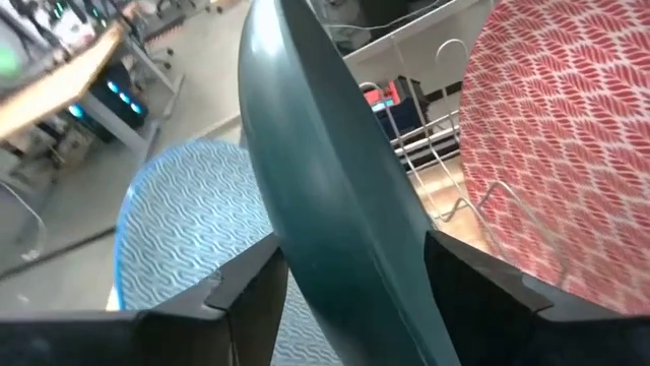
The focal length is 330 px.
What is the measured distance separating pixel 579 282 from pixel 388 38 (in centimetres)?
21.5

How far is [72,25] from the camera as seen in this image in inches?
99.56

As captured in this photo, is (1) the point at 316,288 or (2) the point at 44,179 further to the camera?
(2) the point at 44,179

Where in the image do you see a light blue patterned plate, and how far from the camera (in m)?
(184, 244), 0.170 m

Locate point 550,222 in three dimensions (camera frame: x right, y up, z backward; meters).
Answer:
(0.142, -0.023, -0.208)

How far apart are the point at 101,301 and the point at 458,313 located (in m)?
2.135

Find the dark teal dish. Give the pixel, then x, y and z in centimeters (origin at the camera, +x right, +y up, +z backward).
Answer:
(325, 204), at (-0.1, -0.5, -8.3)

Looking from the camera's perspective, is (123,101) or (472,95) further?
(123,101)

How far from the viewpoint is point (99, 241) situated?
6.777 ft

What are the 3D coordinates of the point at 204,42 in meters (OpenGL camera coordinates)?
(-1.290, 1.503, -3.418)

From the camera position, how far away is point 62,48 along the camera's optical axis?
241.1cm

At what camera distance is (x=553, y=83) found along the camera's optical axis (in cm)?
18.3

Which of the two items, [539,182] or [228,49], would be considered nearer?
[539,182]

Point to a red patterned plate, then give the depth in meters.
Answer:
[559,143], 0.188 meters

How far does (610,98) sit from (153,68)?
3.263 metres

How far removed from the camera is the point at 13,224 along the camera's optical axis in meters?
2.651

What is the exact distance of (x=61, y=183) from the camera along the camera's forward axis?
278.5 cm

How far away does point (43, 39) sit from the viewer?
2.616 metres

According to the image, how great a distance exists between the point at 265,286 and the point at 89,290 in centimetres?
224.6

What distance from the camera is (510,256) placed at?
0.250 m
